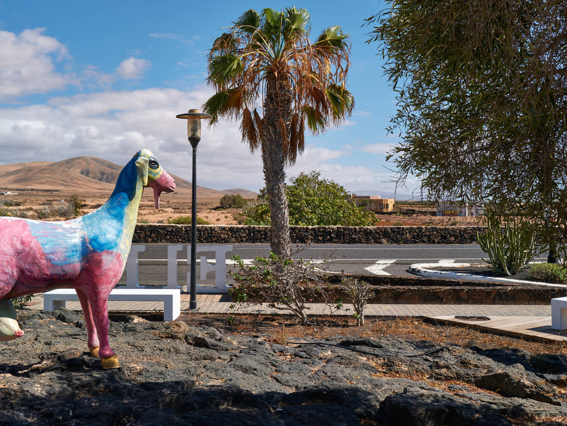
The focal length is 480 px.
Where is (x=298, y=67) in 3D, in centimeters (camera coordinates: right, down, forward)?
(32, -316, 1034)

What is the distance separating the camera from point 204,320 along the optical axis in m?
7.65

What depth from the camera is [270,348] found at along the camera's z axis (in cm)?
569

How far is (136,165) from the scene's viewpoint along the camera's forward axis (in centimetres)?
477

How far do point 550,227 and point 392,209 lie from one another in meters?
51.0

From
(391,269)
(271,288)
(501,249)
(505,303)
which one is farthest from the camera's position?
(391,269)

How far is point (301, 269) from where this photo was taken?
7473mm

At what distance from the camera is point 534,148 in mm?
3053

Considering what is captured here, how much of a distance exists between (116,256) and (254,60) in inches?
273

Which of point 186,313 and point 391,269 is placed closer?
point 186,313

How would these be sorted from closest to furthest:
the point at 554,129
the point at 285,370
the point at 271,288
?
1. the point at 554,129
2. the point at 285,370
3. the point at 271,288

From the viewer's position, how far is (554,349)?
20.2 ft

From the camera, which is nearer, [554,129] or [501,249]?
[554,129]

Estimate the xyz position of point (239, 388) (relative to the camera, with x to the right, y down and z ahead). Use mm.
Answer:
(-364, 1446, 3932)

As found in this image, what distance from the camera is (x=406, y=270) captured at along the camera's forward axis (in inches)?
583

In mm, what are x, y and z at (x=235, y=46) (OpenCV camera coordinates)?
(-1070, -3688, 10604)

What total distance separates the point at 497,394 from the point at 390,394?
4.01 feet

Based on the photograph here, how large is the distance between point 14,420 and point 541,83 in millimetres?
4181

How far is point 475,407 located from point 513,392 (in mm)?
791

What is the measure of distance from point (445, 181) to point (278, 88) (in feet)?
24.2

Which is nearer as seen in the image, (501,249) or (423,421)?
(423,421)

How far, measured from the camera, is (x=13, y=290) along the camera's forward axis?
4.11 m

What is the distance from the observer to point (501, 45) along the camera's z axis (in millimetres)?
3215
